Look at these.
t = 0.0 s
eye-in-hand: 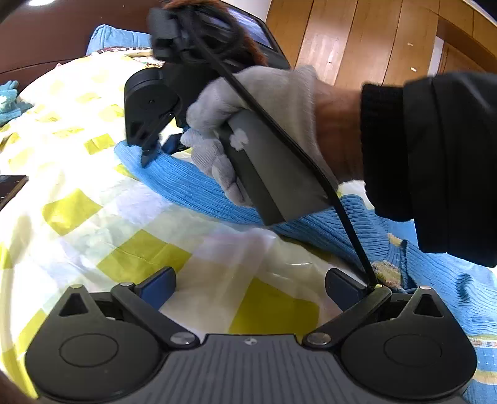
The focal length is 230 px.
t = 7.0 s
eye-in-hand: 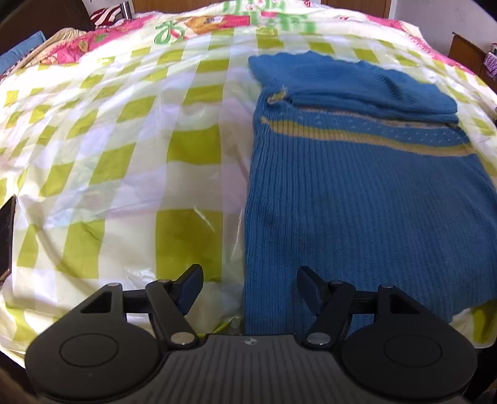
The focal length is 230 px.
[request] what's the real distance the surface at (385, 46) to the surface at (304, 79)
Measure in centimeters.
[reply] 39.4
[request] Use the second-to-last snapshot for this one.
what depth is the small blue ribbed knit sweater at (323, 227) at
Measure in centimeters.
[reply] 20.2
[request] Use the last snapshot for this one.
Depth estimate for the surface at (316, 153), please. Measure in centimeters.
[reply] 21.2
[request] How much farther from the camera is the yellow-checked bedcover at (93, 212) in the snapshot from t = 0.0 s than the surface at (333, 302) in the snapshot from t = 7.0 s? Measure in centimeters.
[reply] 10.1
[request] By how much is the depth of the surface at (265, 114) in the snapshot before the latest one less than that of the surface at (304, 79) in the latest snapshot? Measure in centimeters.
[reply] 18.5
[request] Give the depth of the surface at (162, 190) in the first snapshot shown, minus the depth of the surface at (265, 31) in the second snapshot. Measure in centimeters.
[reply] -21.5
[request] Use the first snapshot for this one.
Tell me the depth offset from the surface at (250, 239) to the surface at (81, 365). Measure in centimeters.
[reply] -15.4
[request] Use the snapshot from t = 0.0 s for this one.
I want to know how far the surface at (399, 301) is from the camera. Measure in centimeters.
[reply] 8.0
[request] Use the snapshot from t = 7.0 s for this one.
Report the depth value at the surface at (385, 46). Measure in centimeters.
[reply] 40.8
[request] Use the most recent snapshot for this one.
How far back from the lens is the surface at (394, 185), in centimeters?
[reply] 18.7
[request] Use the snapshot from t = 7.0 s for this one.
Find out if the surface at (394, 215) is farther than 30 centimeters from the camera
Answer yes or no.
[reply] No.
